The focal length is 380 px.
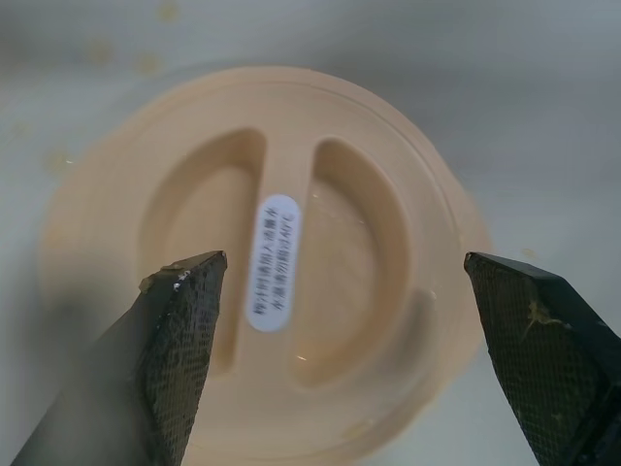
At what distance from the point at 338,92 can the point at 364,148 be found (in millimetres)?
24

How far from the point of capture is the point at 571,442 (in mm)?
62

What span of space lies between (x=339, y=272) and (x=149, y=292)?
66 millimetres

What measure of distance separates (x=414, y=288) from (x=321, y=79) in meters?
0.079

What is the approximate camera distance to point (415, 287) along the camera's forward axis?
12.0 cm

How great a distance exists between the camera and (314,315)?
0.400ft

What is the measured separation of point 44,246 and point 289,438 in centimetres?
9.3

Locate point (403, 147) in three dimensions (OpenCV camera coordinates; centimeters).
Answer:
(3.2, -3.0, 13.0)

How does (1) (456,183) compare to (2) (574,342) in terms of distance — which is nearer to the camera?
(2) (574,342)

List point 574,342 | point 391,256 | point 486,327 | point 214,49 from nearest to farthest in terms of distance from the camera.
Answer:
point 574,342
point 486,327
point 391,256
point 214,49

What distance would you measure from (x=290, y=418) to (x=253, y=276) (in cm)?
4.0

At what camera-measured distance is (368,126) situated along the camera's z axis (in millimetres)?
130

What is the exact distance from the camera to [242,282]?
0.393ft

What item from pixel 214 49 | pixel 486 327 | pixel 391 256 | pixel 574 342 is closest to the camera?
pixel 574 342

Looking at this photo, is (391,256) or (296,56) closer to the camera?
(391,256)

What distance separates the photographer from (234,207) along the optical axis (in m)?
0.128

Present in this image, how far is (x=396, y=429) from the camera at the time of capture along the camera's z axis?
110 millimetres

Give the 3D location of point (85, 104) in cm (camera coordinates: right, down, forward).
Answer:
(-8.4, -4.9, 14.5)

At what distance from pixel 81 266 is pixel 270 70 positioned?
8.9 cm

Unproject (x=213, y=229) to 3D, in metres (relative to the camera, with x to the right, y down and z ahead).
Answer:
(-0.031, -0.002, 0.126)

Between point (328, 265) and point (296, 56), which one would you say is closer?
point (328, 265)

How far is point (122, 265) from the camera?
0.113 m

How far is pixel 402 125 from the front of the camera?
13.2 cm
